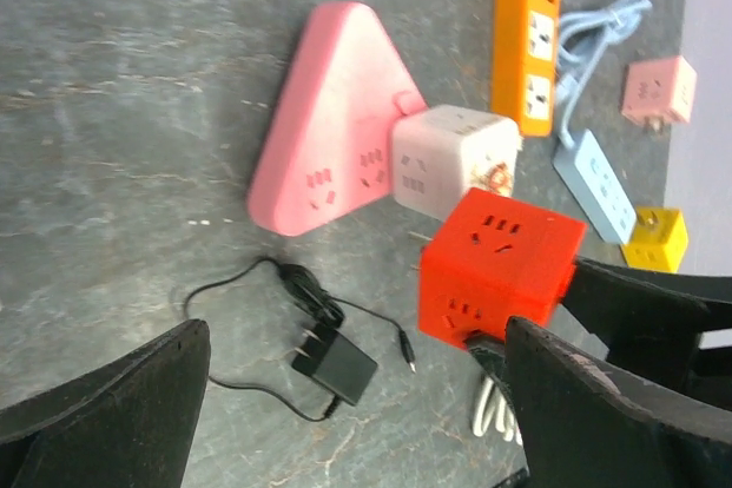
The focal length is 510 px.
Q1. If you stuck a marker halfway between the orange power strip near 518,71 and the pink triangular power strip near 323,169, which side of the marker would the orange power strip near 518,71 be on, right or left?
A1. right

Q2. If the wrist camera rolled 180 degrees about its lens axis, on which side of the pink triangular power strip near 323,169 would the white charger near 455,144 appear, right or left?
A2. left

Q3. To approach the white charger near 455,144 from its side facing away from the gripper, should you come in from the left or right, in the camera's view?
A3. right

